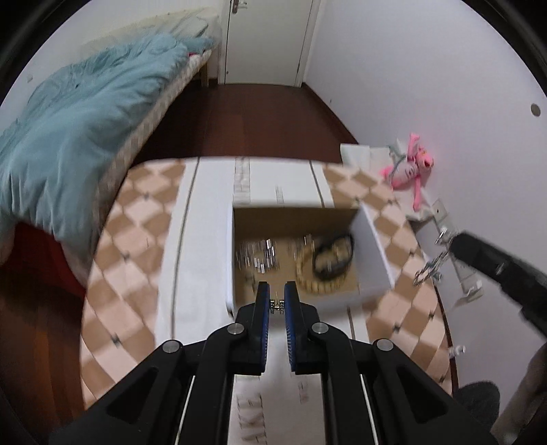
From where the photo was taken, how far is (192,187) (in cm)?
33.3

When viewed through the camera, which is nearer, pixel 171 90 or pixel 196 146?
pixel 171 90

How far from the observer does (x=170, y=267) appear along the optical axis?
0.826 feet

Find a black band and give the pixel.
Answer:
[333,253]

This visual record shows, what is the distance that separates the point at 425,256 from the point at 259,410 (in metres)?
0.817

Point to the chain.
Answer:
(431, 267)

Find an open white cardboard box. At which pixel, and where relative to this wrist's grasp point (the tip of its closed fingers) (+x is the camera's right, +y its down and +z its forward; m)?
(373, 246), offset (0.123, -0.017, 0.112)

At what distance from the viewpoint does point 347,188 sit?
0.386 metres

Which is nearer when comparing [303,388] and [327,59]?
[303,388]

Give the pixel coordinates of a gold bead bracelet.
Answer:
(303, 270)

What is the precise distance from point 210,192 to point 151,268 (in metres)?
0.154

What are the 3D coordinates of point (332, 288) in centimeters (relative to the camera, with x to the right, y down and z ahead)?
(7.7, 7.4, 26.5)

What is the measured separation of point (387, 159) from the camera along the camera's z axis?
2.894ft

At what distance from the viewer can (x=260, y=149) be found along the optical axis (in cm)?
114.9

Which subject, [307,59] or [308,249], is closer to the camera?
[308,249]

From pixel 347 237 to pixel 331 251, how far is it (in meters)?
0.032

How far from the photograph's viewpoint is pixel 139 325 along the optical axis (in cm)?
20.2

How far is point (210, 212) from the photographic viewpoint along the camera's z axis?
0.310 m

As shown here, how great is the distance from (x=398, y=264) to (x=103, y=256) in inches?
18.52

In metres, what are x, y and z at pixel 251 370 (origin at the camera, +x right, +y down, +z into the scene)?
(-0.009, 0.051, 0.066)

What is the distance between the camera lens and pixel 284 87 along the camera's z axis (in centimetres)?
188.4
